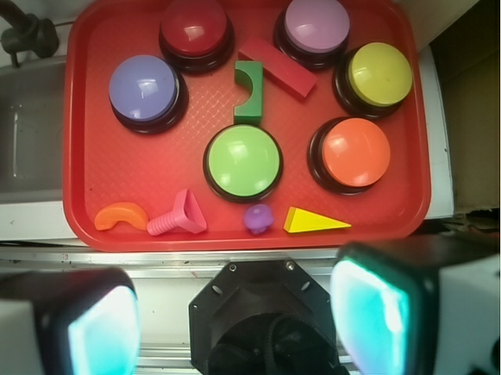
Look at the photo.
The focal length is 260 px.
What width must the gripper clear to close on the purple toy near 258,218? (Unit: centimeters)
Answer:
3.1 centimeters
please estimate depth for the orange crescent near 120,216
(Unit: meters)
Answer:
0.271 meters
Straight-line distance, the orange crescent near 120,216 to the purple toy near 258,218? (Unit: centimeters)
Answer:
14.5 centimeters
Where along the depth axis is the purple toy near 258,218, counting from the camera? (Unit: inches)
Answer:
10.5 inches
